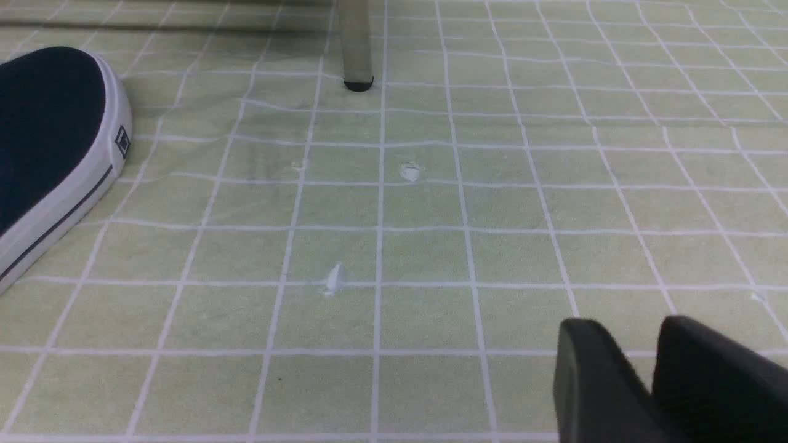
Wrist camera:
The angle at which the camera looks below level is 42°.
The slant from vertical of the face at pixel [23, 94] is 88°.
